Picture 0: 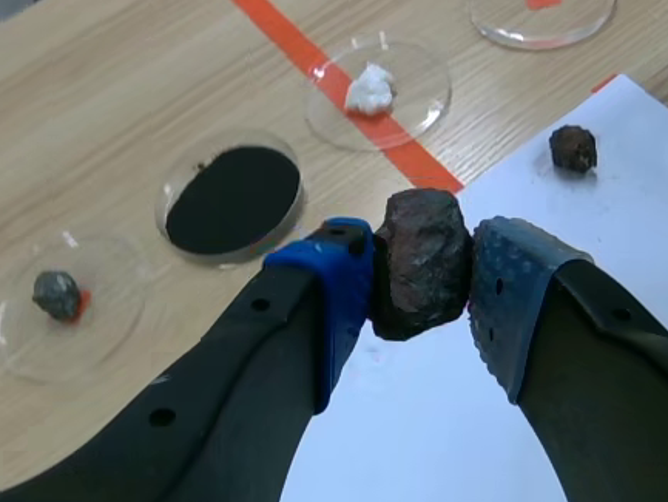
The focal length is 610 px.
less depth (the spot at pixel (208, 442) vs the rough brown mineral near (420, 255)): the spot at pixel (208, 442)
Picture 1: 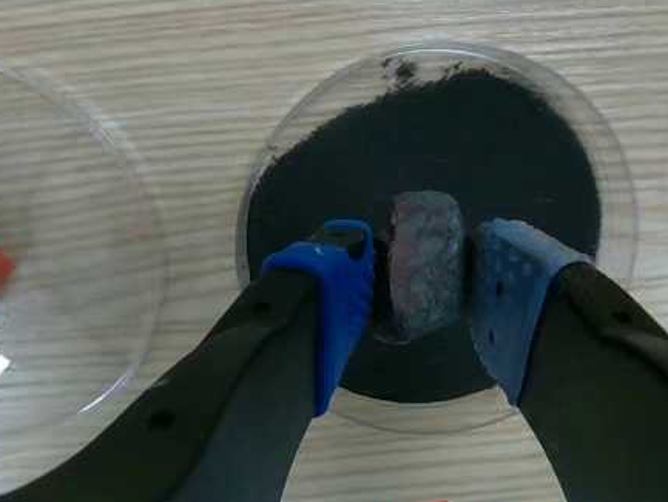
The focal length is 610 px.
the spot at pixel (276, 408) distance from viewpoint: 9.9 centimetres
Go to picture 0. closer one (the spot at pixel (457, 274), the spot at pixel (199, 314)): the spot at pixel (457, 274)
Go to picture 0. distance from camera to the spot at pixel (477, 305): 12.9 centimetres
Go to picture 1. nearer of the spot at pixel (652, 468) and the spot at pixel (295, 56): the spot at pixel (652, 468)
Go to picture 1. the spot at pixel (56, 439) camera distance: 16.1 centimetres
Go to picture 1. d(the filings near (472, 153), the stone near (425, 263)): 3.6 centimetres
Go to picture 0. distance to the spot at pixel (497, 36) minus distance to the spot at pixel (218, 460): 30.1 centimetres
